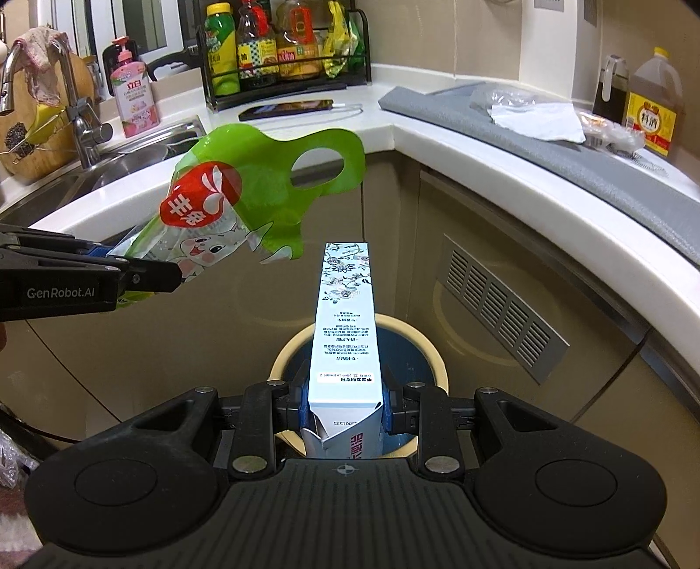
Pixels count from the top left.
Looking at this photo, would you say pixel (266, 103) is nearer to the camera than the grey mat located at (547, 149)? Write 1 for yes and 0 for no.
Answer:
0
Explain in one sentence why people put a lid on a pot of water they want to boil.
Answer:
A lid traps heat and steam, so the water boils faster.
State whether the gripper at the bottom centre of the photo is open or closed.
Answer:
The gripper is closed around a long, pale blue carton.
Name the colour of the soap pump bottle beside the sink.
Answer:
Pink
Find the depth of pixel (535, 356). Use centimeters. Round it.
Answer:
34 cm.
What depth would a depth sensor at the camera report for the long pale blue carton located at (346, 315)? Use centimeters. Round it.
Answer:
14 cm.
How much distance lies between the long pale blue carton located at (346, 315) and the grey mat located at (547, 149), point to point? Use centimeters. Round it.
Answer:
31 cm.
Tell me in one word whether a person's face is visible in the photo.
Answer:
No
